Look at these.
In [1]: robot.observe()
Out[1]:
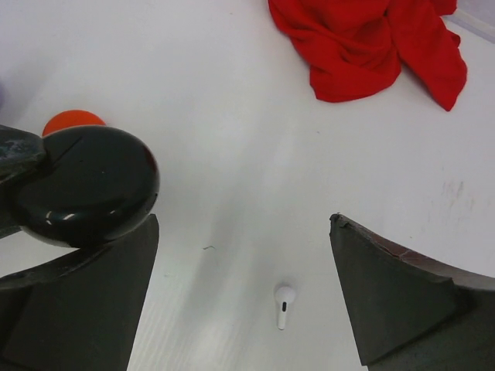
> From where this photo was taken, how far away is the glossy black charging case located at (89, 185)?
Approx. 9.2 cm.
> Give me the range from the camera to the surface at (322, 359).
Approx. 24.4 cm.
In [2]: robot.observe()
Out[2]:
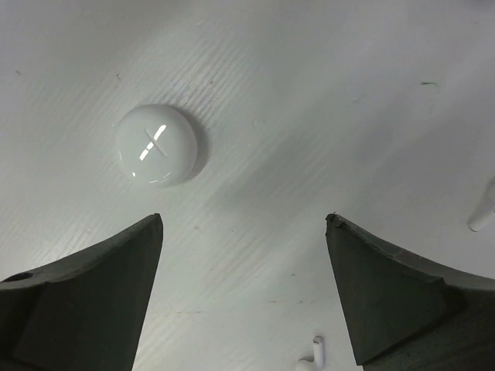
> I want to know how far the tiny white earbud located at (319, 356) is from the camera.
Approx. 20.8 cm.
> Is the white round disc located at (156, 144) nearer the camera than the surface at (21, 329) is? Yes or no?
No.
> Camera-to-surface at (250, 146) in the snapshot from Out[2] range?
Approx. 18.1 cm.
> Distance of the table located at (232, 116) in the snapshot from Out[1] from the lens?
Approx. 28.8 cm.
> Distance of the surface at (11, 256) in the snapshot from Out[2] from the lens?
Approx. 22.3 cm.
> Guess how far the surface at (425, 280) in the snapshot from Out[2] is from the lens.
Approx. 7.1 cm.
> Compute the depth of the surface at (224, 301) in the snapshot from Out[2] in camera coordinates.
Approx. 20.9 cm.
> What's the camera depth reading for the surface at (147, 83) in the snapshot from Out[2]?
Approx. 18.0 cm.
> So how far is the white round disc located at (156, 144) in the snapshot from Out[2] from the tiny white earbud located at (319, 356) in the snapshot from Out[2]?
Approx. 17.9 cm.
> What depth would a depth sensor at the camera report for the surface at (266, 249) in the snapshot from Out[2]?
Approx. 19.6 cm.
